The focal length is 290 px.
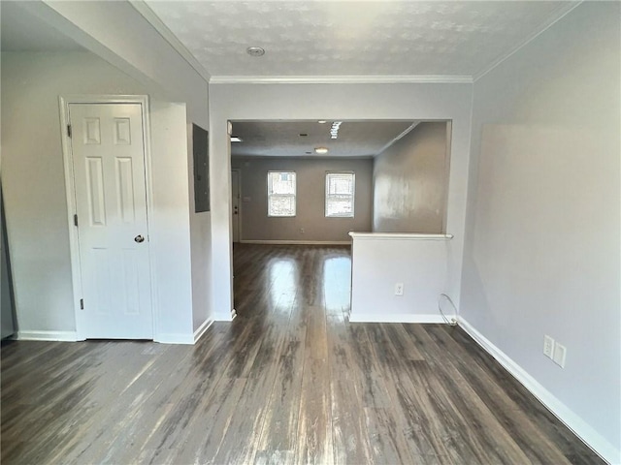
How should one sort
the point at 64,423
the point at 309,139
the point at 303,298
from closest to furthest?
1. the point at 64,423
2. the point at 303,298
3. the point at 309,139

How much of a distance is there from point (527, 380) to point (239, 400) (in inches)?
75.9

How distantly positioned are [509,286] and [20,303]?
409cm

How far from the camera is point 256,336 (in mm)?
2764

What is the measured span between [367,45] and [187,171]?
1719mm

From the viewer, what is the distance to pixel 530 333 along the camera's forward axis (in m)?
2.00

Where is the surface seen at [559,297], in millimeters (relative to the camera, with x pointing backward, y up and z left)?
(-1761, -391, -1487)

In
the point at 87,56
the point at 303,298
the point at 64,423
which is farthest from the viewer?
the point at 303,298

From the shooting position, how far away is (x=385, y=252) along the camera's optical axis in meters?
3.06

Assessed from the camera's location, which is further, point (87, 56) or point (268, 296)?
point (268, 296)

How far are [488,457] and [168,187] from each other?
276 cm

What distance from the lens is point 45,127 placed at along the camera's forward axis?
2.43m

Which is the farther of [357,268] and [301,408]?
[357,268]

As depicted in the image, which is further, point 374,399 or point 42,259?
point 42,259

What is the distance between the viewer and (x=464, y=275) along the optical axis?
2.94m

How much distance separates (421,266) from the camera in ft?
10.0

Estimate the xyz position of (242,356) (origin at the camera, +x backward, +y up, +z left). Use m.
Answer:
(-2.40, -1.02, 0.56)

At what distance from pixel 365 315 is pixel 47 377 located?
8.73ft

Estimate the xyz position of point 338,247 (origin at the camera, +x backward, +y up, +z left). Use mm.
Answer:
(-7879, -402, -739)

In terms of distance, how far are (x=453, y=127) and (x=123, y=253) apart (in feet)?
10.7

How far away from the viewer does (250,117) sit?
9.52ft

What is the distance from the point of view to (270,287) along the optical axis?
434 cm

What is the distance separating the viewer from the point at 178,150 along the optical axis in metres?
2.45
